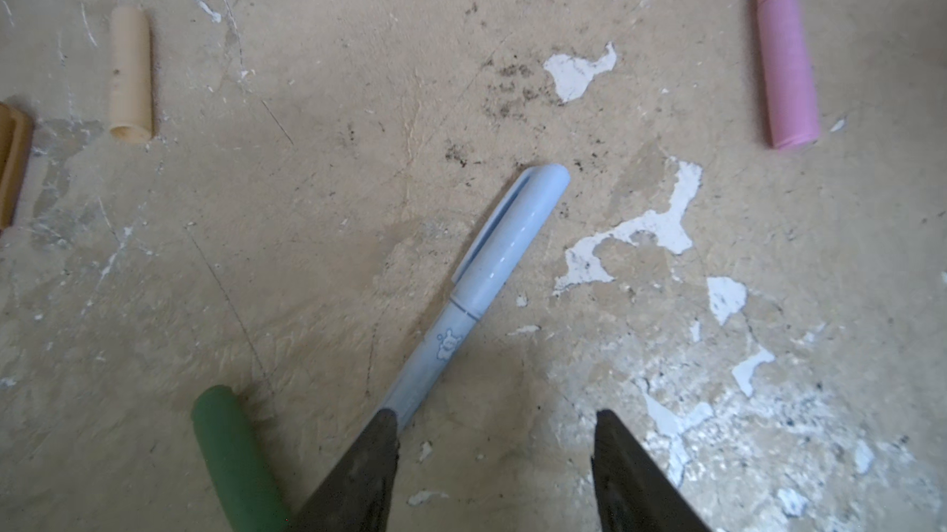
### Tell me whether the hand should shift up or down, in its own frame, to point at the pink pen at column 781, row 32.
up

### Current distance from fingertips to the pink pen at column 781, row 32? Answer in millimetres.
166 millimetres

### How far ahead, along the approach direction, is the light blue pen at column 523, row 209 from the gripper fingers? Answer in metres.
0.054 metres

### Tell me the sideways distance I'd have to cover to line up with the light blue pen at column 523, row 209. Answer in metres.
0.011 metres right

